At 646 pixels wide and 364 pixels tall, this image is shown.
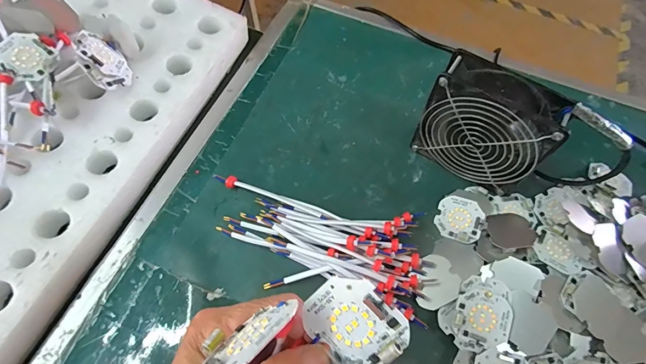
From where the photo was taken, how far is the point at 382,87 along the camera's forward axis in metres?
0.451

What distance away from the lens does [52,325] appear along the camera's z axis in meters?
0.318

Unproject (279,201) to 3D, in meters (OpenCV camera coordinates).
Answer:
(-0.045, 0.021, 0.372)

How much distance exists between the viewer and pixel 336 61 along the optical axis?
472 mm

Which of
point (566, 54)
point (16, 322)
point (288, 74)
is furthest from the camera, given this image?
point (566, 54)

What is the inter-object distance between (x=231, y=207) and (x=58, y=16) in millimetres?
283

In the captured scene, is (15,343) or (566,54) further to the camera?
(566,54)

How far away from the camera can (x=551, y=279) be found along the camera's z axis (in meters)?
0.315

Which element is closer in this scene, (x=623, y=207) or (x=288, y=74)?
(x=623, y=207)

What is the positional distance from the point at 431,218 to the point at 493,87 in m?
0.141

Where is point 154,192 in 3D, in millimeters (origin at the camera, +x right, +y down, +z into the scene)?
(-176, 11, 379)

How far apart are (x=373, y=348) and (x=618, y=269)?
0.295 meters

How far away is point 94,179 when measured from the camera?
1.159 ft

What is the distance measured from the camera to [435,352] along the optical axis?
1.008ft

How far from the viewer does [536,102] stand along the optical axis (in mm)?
297

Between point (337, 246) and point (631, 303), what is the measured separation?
28.2 centimetres

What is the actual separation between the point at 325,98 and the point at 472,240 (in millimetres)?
241

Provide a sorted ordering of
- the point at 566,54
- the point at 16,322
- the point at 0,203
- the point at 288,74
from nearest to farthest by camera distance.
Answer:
the point at 16,322 < the point at 0,203 < the point at 288,74 < the point at 566,54

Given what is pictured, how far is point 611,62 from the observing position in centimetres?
145.7

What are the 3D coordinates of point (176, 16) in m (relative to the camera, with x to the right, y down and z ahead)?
(-0.177, -0.200, 0.446)

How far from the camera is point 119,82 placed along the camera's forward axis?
1.267ft

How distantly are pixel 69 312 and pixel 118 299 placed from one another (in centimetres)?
4.1

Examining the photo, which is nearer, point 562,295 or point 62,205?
point 562,295
